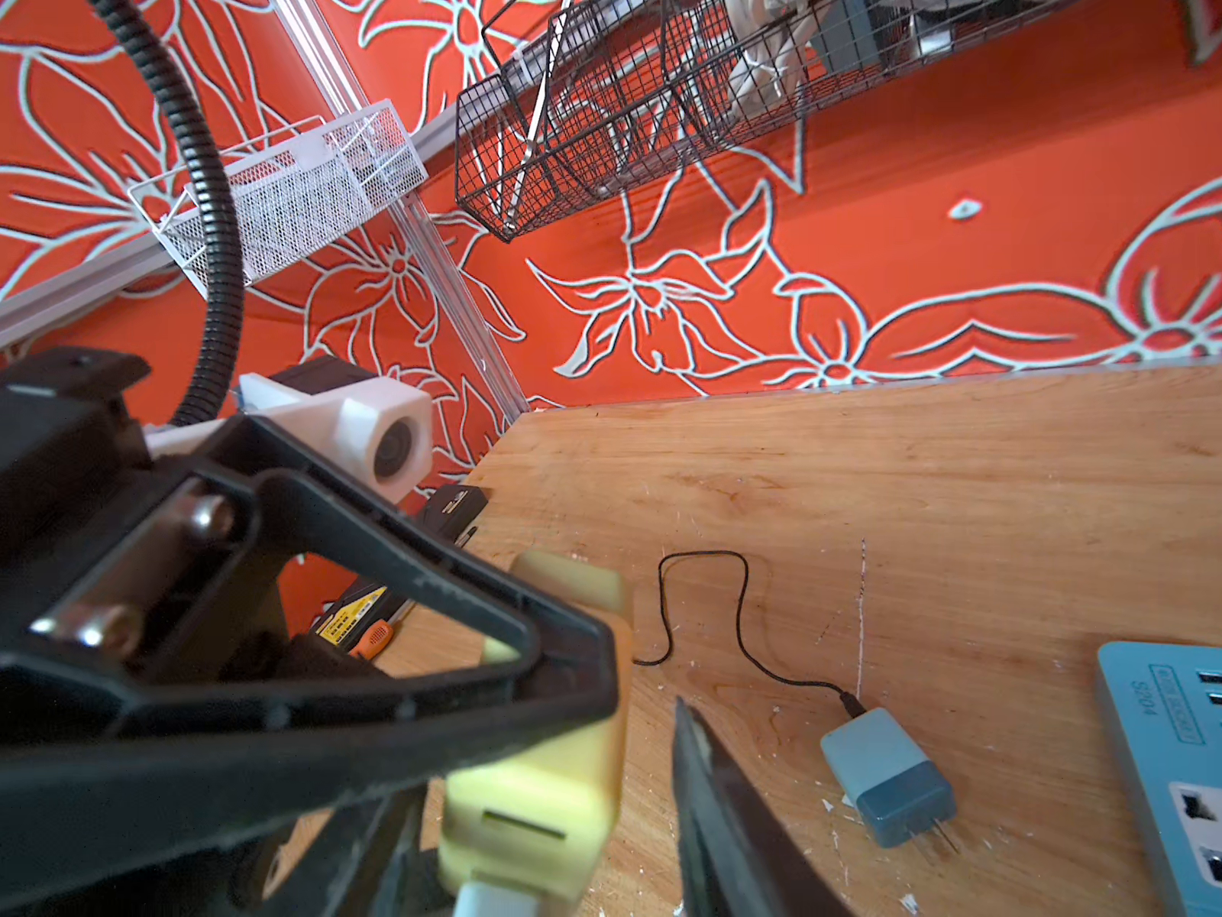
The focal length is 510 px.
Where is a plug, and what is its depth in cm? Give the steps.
Location: (900, 791)
Edges: (851, 800), (924, 753)
Span in pixels = sqrt((924 - 851)**2 + (800 - 753)**2) = 87 px
Physical span ~ 4.2 cm
Distance = focal length * physical span / span in pixels = 510 * 4.2 / 87 = 24.6 cm
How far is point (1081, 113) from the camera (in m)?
0.371
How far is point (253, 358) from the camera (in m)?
0.630
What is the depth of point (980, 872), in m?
0.234
